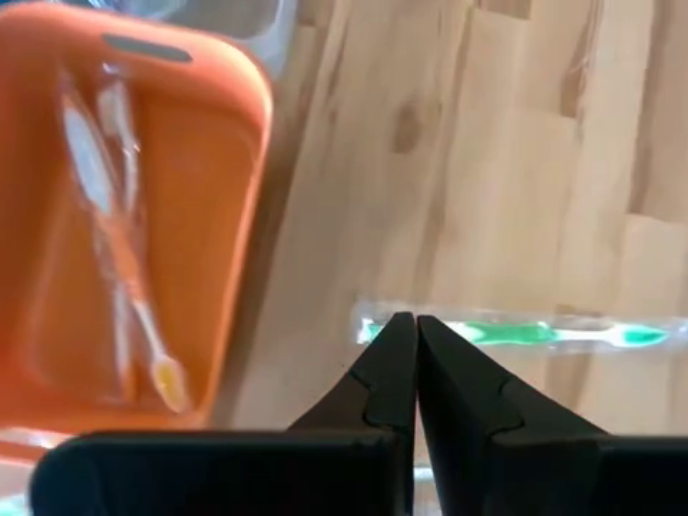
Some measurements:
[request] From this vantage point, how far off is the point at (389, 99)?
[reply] 30.6 cm.
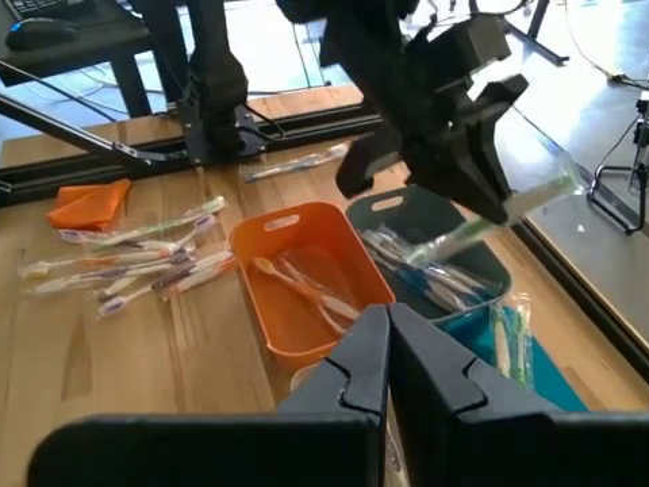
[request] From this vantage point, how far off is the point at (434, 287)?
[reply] 53.7 cm.
